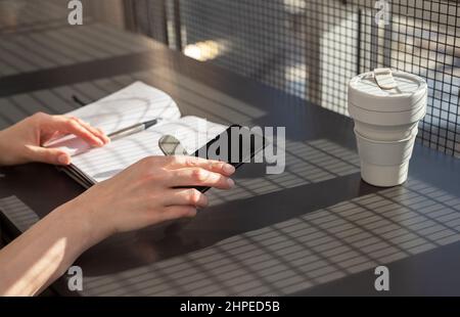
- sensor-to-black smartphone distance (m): 1.41
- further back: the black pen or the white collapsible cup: black pen
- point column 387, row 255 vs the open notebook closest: point column 387, row 255
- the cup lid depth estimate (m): 1.31
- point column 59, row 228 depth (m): 1.25
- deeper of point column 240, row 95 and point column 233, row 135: point column 240, row 95
